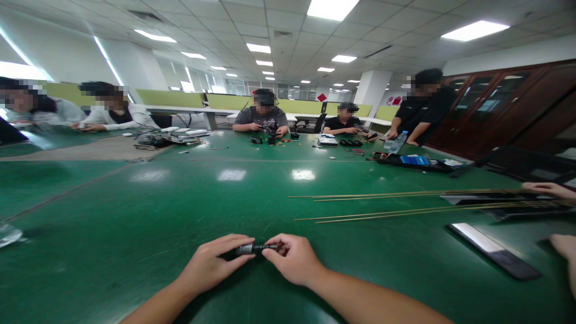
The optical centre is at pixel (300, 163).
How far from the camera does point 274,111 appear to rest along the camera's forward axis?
150.9cm

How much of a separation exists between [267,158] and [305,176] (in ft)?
1.05

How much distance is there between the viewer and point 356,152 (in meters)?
1.07

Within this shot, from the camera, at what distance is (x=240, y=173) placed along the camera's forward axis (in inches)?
26.54

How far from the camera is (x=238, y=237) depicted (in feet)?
1.00

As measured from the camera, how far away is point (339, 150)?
3.510 ft

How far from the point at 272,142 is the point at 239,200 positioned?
2.515 feet

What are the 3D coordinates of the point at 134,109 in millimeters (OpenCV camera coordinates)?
(-1681, -723, 1418)

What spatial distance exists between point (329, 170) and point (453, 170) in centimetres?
79.4

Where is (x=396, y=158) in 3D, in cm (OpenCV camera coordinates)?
(64.2, -3.6, 91.9)

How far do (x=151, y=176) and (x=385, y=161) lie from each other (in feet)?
4.10

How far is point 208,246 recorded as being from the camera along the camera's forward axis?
0.873 ft

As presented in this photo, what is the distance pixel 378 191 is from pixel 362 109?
4070 mm

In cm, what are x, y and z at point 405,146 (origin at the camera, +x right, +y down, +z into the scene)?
(108.5, -21.6, 142.6)

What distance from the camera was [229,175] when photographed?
25.42 inches

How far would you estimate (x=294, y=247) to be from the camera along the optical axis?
0.28 meters

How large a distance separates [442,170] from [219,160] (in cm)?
134.1

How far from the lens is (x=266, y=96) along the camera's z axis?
1490 mm
